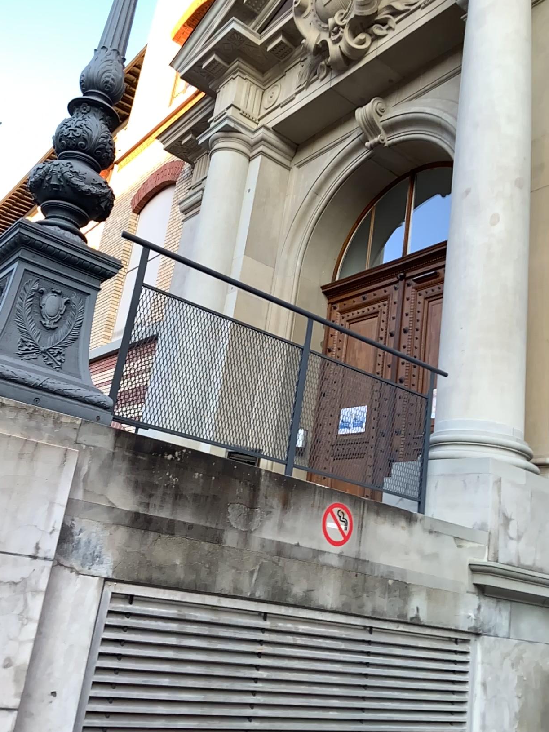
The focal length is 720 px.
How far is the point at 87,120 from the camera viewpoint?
10.6ft

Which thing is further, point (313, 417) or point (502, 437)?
point (502, 437)

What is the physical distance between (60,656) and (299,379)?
76.3 inches

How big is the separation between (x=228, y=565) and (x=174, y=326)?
1174mm

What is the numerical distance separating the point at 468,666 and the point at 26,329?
9.50ft

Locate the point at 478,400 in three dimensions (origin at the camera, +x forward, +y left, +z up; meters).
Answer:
(4.73, -1.35, -0.23)

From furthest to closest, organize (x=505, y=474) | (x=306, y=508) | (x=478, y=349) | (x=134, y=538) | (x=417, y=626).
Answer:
(x=478, y=349) → (x=505, y=474) → (x=417, y=626) → (x=306, y=508) → (x=134, y=538)

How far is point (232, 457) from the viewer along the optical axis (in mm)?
3112

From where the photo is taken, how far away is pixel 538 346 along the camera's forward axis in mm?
4910

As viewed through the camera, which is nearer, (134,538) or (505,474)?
(134,538)

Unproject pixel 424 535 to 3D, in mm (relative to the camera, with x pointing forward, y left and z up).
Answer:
(3833, -797, -897)

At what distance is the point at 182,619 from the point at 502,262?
3287 millimetres

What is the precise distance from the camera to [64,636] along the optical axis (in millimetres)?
2572

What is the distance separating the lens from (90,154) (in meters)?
3.23

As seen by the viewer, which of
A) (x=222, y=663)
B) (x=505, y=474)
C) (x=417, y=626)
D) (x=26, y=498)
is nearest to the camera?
(x=26, y=498)

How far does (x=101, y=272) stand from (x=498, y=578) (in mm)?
2794

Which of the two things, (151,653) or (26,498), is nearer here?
(26,498)

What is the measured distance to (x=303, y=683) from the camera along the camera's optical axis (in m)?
3.26

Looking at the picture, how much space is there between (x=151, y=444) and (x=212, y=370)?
81 cm

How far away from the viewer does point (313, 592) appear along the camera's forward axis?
11.0 ft

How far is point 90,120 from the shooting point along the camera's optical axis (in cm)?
324

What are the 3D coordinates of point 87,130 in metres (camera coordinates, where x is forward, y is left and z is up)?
(3.23, 0.85, 1.07)

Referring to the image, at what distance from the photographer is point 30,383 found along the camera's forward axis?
2725 mm
